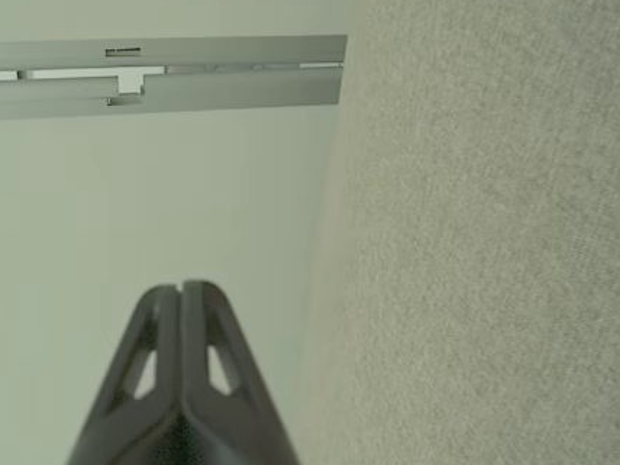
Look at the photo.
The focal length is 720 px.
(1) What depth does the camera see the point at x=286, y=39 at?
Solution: 652 mm
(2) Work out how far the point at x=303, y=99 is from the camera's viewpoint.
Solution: 671 mm
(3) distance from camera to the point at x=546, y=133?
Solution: 227 mm
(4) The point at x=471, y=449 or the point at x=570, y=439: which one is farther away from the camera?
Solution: The point at x=471, y=449
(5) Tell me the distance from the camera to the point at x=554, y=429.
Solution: 223 mm
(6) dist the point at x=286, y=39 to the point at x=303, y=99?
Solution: 56 mm
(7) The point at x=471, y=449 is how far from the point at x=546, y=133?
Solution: 117 mm
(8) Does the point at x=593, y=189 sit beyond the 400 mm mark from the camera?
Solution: No
